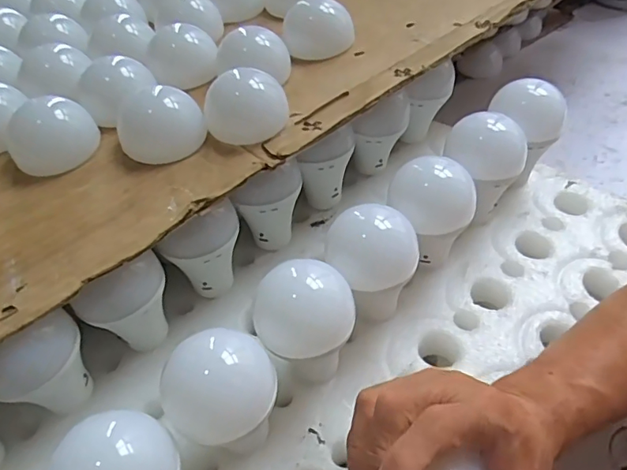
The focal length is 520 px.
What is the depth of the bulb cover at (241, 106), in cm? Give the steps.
Edges: (203, 108), (289, 108)
Physical size ~ 6.7 cm
Size in the image = 289 - 203 = 86 px
Depth = focal length * physical size / size in the image = 520 * 6.7 / 86 = 40.5 cm
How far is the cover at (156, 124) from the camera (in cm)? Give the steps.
Edges: (116, 127), (206, 127)
Physical size ~ 6.9 cm
Size in the image = 206 - 116 = 90 px
Depth = focal length * physical size / size in the image = 520 * 6.9 / 90 = 39.9 cm
